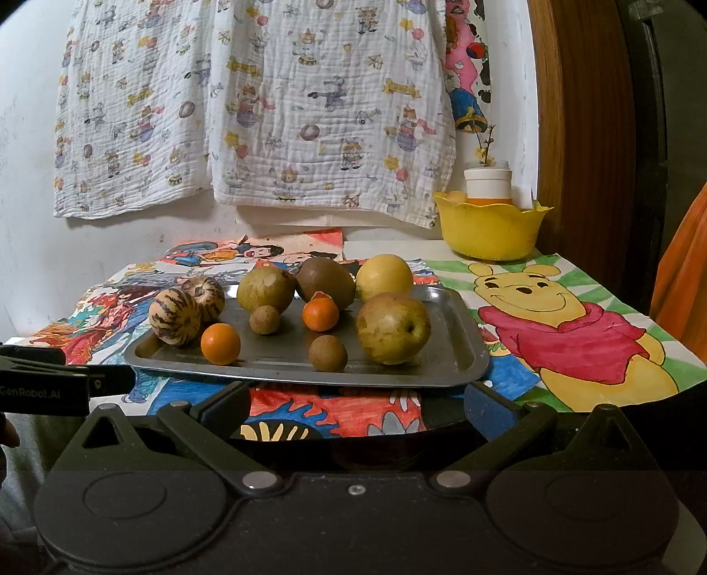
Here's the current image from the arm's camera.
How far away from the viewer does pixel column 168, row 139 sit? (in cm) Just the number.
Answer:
53.8
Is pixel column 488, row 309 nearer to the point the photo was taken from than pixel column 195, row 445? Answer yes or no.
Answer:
No
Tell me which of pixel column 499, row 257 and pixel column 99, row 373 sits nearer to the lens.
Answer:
pixel column 99, row 373
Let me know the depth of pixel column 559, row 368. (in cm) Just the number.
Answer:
24.2
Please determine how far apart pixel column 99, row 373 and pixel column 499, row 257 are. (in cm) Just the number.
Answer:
52.8
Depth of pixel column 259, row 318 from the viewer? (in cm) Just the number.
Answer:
29.4
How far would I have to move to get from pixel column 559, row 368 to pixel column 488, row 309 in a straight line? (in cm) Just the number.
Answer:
11.8
